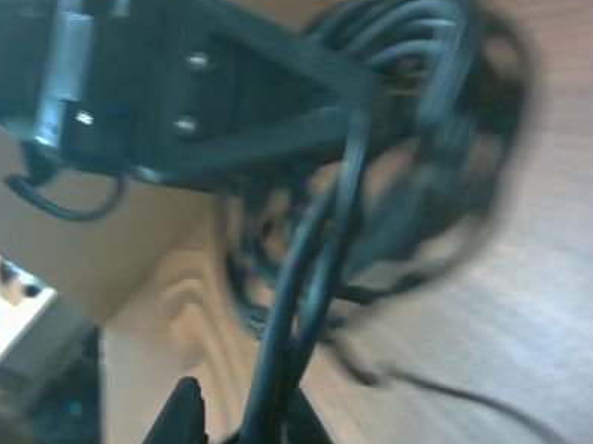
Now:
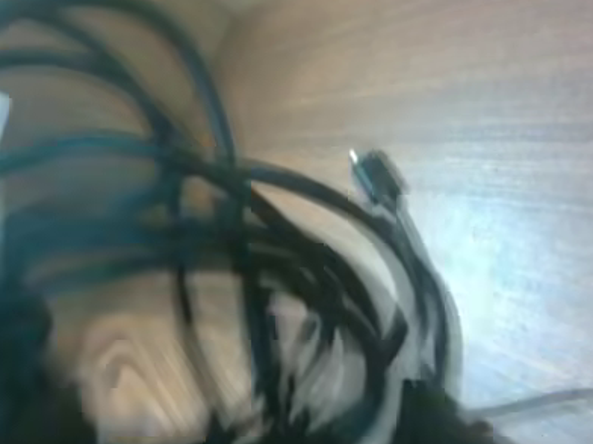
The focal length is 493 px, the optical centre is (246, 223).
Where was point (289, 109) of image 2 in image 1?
hidden
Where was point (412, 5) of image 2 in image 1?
out of view
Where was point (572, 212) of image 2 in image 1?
out of view
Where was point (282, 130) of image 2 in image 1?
hidden
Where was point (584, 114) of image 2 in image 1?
out of view
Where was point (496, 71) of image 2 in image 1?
out of view
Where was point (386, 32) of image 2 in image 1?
out of view
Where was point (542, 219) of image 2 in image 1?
out of view
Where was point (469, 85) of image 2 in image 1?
out of view
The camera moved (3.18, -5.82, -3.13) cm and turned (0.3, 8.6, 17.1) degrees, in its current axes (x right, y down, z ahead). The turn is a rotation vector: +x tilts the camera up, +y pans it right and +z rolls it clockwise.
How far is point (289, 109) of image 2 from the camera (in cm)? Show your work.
Match in image 1: hidden, so can't triangulate
Depth: about 59.9 cm
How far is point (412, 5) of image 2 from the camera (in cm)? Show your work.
Match in image 1: out of view, so can't triangulate
Depth: about 48.9 cm
